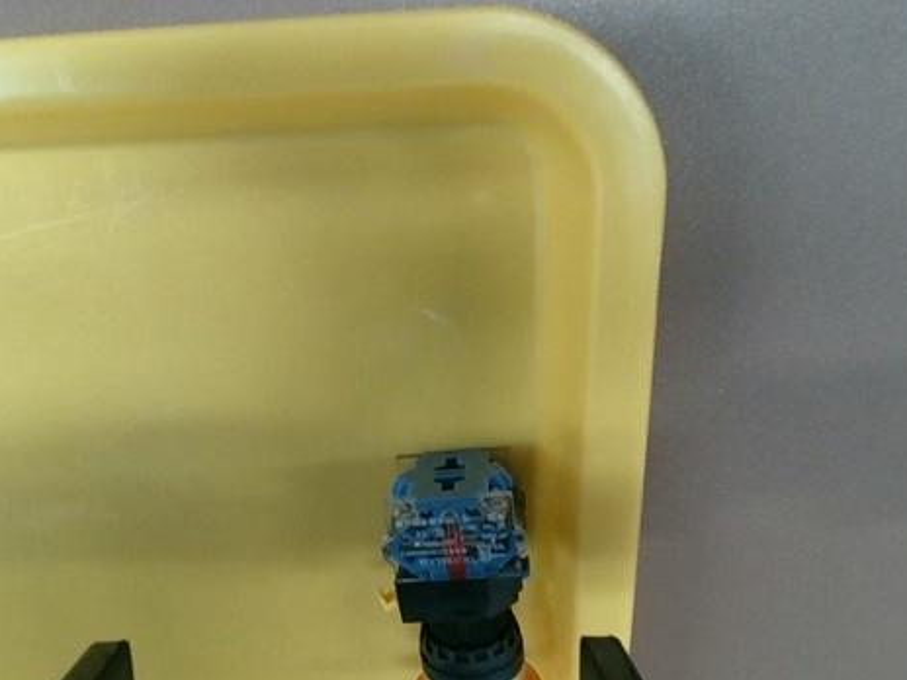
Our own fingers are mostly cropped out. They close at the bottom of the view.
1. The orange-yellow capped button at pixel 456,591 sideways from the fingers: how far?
It comes to 23mm to the right.
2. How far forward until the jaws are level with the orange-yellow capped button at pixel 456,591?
28mm.
